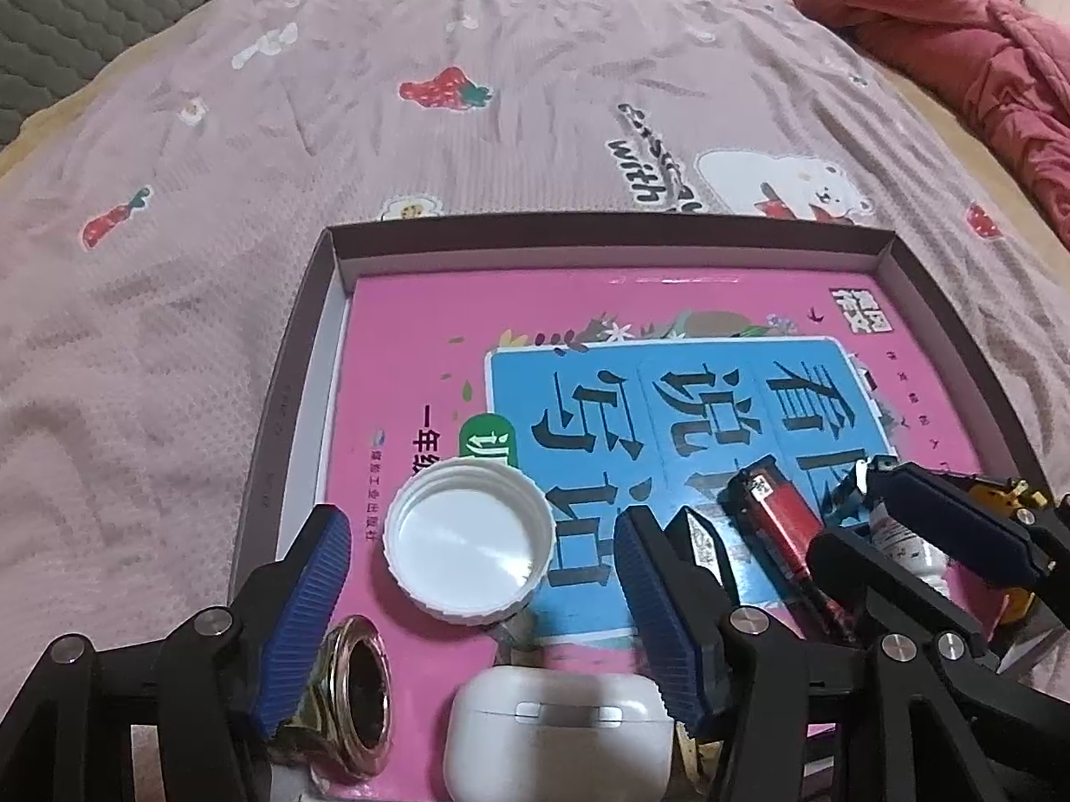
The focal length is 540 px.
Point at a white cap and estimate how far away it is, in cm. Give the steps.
Pixel: (468, 543)
Endpoints: (396, 494), (540, 583)
Span in the image = sqrt((540 - 396)^2 + (583 - 494)^2) = 169 px
Actual span: about 5.0 cm
Distance from the camera = focal length * actual span / span in the image = 540 * 5.0 / 169 = 16.0 cm
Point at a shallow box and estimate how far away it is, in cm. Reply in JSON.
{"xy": [301, 407], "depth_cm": 18.5}
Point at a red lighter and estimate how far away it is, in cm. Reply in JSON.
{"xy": [774, 520], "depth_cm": 15.3}
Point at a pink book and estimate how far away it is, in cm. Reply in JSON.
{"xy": [583, 320], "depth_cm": 22.5}
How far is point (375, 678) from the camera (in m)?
0.125
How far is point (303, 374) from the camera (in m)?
0.191
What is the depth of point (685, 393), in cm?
20.0
